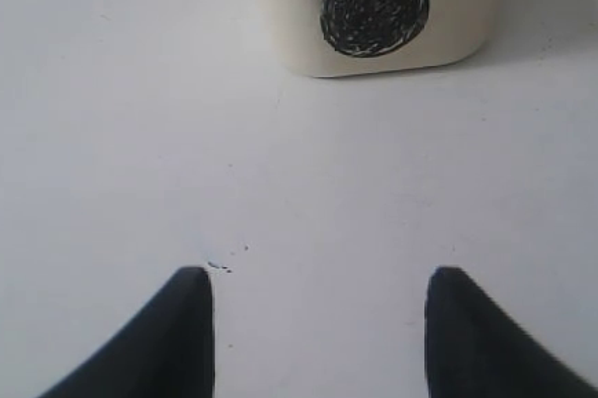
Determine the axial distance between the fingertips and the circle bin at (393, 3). ~287 mm
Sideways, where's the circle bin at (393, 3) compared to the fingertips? 46 mm right
